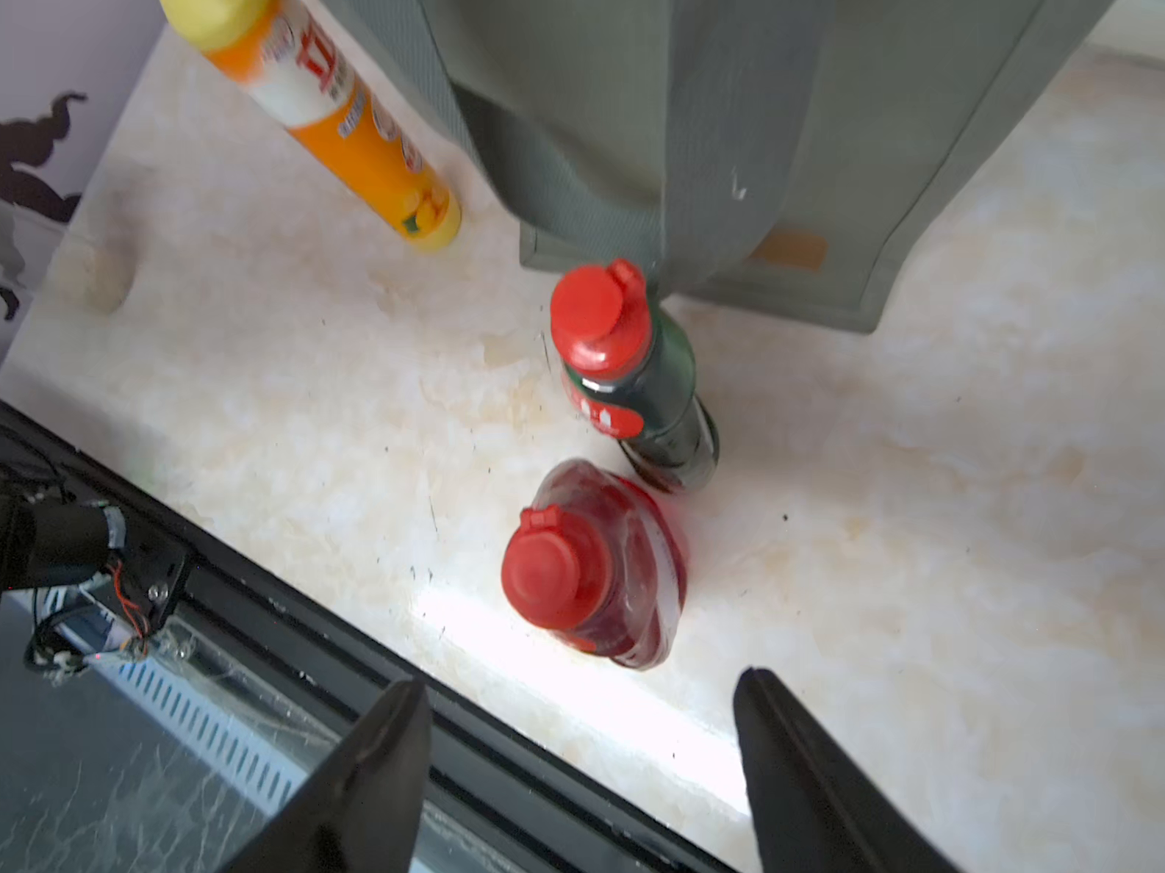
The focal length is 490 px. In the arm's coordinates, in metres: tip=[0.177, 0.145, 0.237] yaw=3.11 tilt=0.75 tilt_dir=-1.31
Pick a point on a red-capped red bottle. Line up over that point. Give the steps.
Red-capped red bottle: at (593, 561)
Going straight down, the gripper lands at: (646, 641)
Offset right in the image: about -0.007 m
Offset up in the image: about 0.025 m
Image right, in the arm's axes = (cos(yaw), sin(yaw)) = (cos(3.11), sin(3.11)) = (-1.000, 0.032)
Image up, in the arm's axes = (-sin(yaw), cos(yaw)) = (-0.032, -1.000)
Move = offset right * image right + offset up * image up = -0.007 * (-1.000, 0.032) + 0.025 * (-0.032, -1.000) = (0.006, -0.025) m
New position = tip + move = (0.177, 0.145) + (0.006, -0.025) = (0.183, 0.120) m
Length of the move = sqrt(0.006^2 + (-0.025)^2) = 0.026 m
Lined up before moving (within 0.02 m)? 0.026 >= 0.02, so no
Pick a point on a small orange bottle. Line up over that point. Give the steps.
Small orange bottle: at (264, 40)
Going straight down, the gripper lands at: (646, 641)
Offset right in the image: about -0.172 m
Offset up in the image: about 0.248 m
Image right, in the arm's axes = (cos(yaw), sin(yaw)) = (cos(3.11), sin(3.11)) = (-1.000, 0.032)
Image up, in the arm's axes = (-sin(yaw), cos(yaw)) = (-0.032, -1.000)
Move = offset right * image right + offset up * image up = -0.172 * (-1.000, 0.032) + 0.248 * (-0.032, -1.000) = (0.164, -0.254) m
New position = tip + move = (0.177, 0.145) + (0.164, -0.254) = (0.341, -0.109) m
Length of the move = sqrt(0.164^2 + (-0.254)^2) = 0.302 m
Lined up before moving (within 0.02 m)? 0.302 >= 0.02, so no
